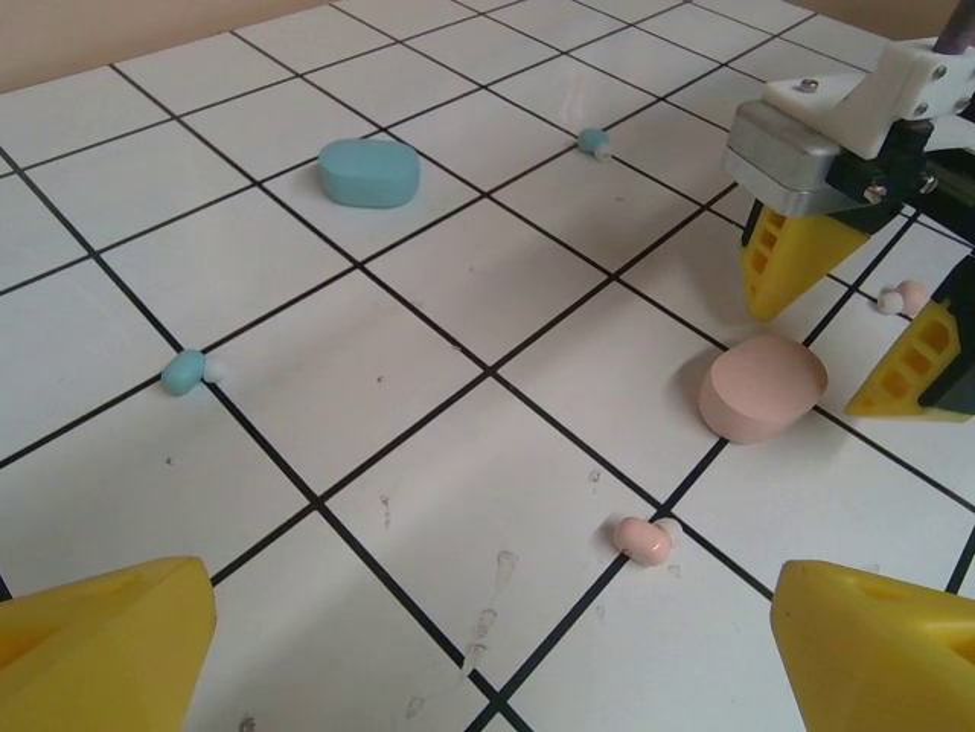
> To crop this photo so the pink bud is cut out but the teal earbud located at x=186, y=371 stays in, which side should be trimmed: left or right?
Right
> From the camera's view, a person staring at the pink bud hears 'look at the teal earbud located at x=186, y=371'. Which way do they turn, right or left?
Left
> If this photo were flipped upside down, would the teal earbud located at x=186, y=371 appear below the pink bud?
Yes
